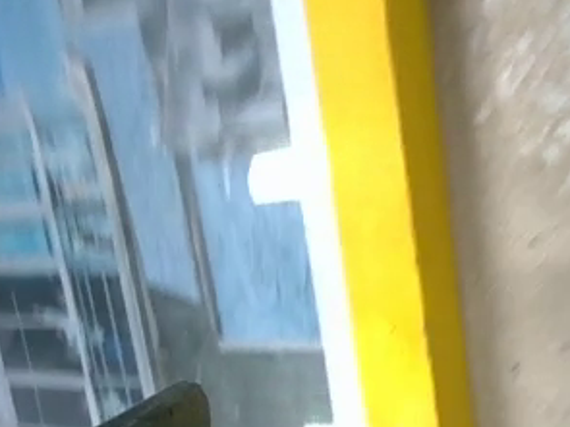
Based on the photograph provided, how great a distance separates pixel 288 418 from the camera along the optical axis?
235 mm

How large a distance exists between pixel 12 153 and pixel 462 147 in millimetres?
150

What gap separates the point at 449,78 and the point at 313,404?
9.5 cm

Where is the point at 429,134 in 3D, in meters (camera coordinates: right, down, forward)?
(0.034, -0.018, 0.195)

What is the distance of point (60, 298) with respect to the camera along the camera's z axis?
0.280 m

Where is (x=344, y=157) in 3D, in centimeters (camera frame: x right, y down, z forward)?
(1.5, -1.3, 20.0)

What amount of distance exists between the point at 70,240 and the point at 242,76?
8.2 centimetres

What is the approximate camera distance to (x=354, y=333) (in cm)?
20.6

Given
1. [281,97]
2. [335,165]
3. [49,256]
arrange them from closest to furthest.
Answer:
[335,165], [281,97], [49,256]

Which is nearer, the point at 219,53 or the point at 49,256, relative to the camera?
the point at 219,53

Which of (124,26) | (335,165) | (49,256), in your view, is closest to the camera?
(335,165)

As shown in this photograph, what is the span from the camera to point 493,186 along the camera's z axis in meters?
0.192

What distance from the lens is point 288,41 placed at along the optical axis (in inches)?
8.64

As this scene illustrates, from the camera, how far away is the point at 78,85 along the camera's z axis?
26.3 centimetres

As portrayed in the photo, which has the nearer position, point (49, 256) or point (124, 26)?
point (124, 26)

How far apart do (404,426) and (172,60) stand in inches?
4.56

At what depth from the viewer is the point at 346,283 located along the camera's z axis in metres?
0.205

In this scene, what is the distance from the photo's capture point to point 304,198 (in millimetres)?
222

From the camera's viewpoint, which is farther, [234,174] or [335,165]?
[234,174]

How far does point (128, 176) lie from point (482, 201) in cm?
10.9

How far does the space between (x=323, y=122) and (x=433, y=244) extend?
3.8 centimetres

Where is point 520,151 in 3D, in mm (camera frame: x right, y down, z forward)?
(54, -14, 188)

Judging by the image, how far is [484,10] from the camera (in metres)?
0.189
